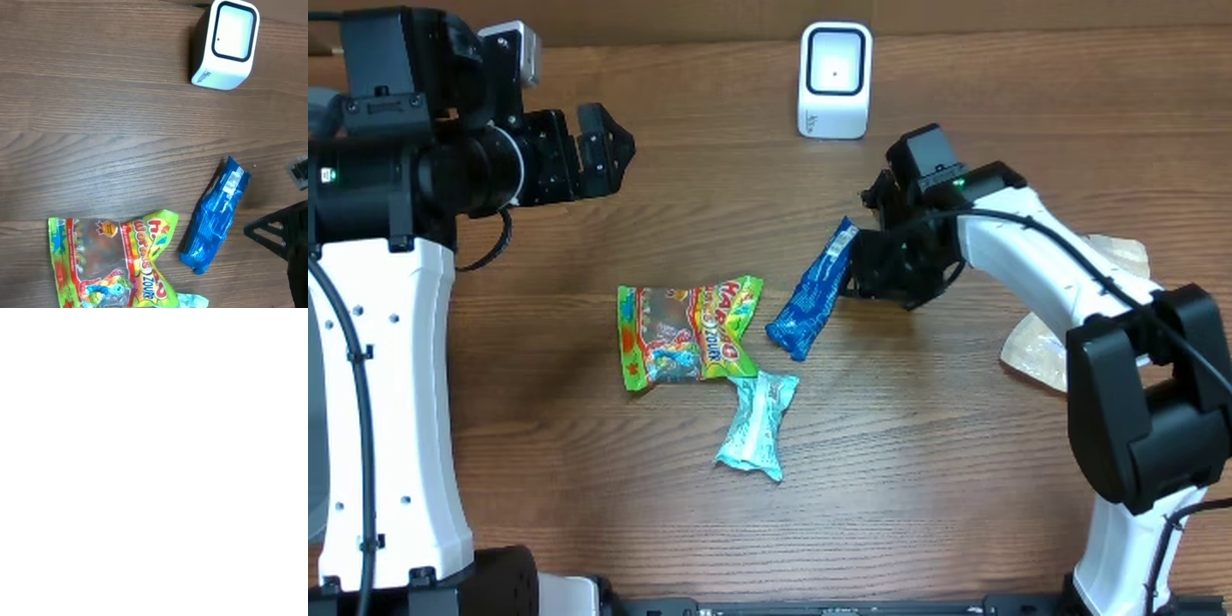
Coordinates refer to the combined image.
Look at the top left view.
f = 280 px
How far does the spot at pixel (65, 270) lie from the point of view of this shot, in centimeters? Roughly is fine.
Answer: ~35cm.
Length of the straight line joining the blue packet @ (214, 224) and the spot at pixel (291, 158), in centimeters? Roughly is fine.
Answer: ~23cm.
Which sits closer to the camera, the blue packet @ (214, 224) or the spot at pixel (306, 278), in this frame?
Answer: The spot at pixel (306, 278).
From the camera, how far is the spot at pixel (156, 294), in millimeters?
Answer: ~363mm.
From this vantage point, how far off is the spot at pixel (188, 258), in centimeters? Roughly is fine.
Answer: ~40cm.
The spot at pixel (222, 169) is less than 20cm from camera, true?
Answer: No.
